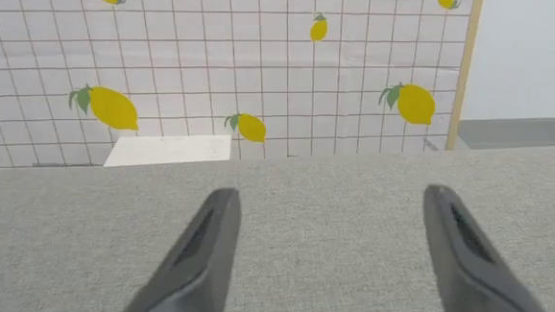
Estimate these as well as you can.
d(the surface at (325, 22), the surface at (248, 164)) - 19.4 inches.
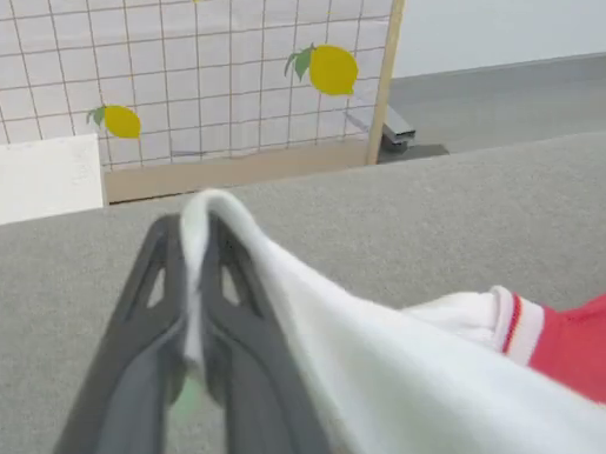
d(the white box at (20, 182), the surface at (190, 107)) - 10.8 inches.
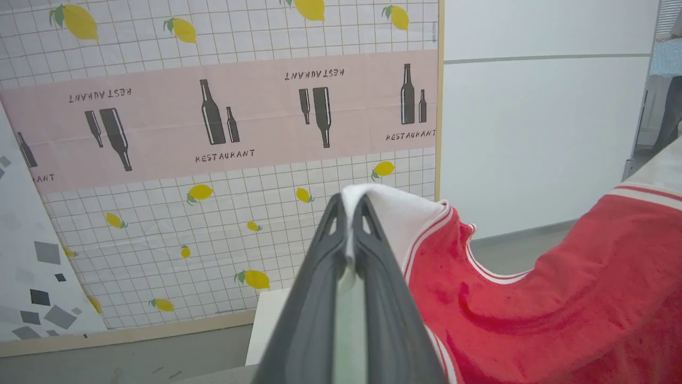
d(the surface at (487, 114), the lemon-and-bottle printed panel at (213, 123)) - 40.0 inches.
